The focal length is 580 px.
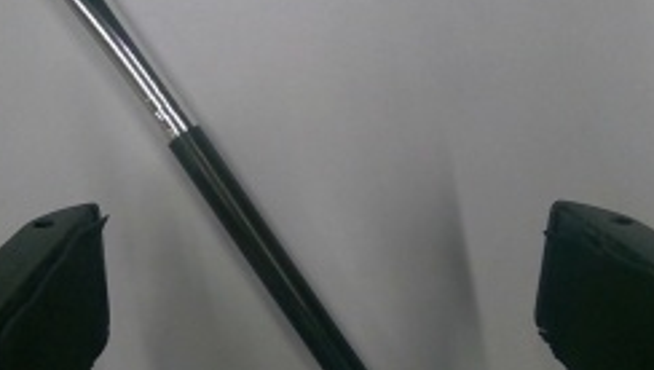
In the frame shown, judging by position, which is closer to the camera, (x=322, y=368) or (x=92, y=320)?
(x=92, y=320)

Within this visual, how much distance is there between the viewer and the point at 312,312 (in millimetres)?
115

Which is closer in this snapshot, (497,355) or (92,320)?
(92,320)

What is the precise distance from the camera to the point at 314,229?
0.395ft

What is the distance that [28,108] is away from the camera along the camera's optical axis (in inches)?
4.49

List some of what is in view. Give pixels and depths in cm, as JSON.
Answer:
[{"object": "brush", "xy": [239, 207], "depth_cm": 11.4}]

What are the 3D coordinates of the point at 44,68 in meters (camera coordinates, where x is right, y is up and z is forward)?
(-0.058, 0.024, 0.114)

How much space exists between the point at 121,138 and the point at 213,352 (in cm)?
4.8

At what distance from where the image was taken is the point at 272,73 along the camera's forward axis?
119mm

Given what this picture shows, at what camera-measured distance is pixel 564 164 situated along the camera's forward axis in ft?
0.410

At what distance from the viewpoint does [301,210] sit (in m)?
0.120

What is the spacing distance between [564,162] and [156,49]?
87 mm

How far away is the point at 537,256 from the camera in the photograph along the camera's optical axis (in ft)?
0.410

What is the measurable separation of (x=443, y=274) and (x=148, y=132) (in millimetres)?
67

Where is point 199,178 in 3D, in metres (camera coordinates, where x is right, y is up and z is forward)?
(-0.026, 0.001, 0.115)

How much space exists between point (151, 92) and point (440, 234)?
6.6 cm

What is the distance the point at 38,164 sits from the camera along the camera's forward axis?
11.4cm
